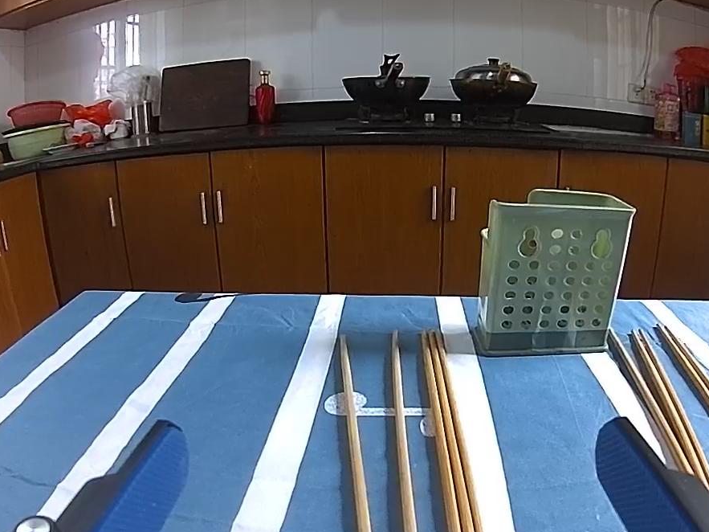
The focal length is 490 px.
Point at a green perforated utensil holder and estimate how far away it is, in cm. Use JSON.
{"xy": [554, 252], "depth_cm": 40.4}
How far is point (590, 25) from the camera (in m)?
1.802
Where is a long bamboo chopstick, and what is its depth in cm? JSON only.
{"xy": [397, 386], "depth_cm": 38.4}
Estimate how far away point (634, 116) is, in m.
1.930
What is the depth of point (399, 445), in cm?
31.7
